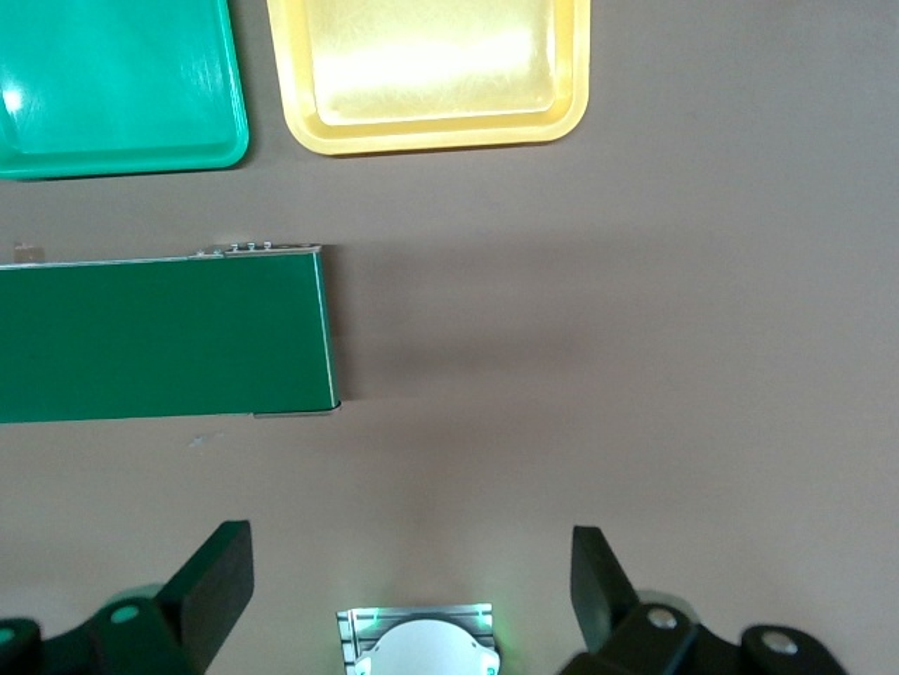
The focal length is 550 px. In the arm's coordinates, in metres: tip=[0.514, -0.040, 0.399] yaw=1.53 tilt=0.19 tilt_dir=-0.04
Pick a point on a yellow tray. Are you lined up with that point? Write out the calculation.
Yellow tray: pixel (382, 76)
Where the gripper would land: (438, 279)
Offset right in the picture ≈ -0.048 m
Offset up in the picture ≈ 0.186 m
Picture right, in the arm's axes = (cos(yaw), sin(yaw)) = (cos(1.53), sin(1.53)) = (0.041, 0.999)
Picture up, in the arm's axes = (-sin(yaw), cos(yaw)) = (-0.999, 0.041)
Move = offset right × picture right + offset up × picture up = -0.048 × (0.041, 0.999) + 0.186 × (-0.999, 0.041) = (-0.188, -0.040) m
New position = tip + move = (0.514, -0.040) + (-0.188, -0.040) = (0.326, -0.080) m
Distance to move = √((-0.188)² + (-0.040)²) = 0.192 m
Lined up (within 0.02 m)? 0.192 ≥ 0.02, so no
